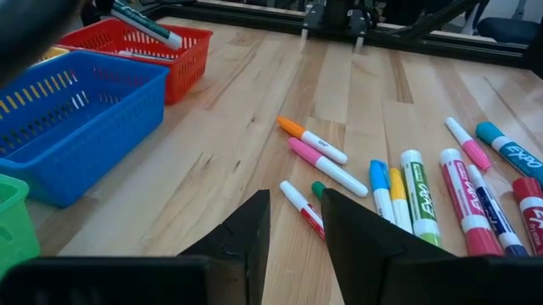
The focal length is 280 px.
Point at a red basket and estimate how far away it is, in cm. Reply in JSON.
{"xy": [108, 37], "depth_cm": 37.0}
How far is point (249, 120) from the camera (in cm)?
30.6
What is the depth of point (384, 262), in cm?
6.0
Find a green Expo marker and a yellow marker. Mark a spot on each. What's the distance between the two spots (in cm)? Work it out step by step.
Green Expo marker: at (421, 207), depth: about 20.5 cm
Yellow marker: at (400, 207), depth: about 21.1 cm
Gap in the image plane: about 1.3 cm
Depth gap = 21.1 - 20.5 = 0.6 cm
Total distance = sqrt(gap in the image plane^2 + depth gap^2) = sqrt(1.3^2 + 0.6^2) = 1.4 cm
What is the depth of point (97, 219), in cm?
19.7
